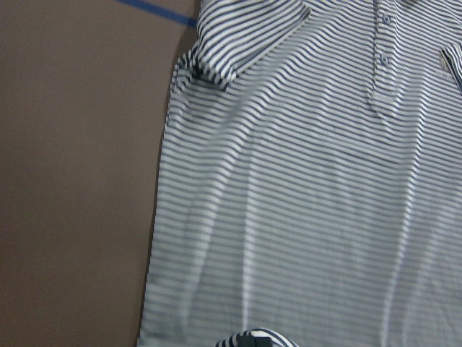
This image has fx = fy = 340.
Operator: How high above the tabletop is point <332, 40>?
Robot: Its height is 0.000m.
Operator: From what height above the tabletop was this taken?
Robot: The camera is at 0.289m.
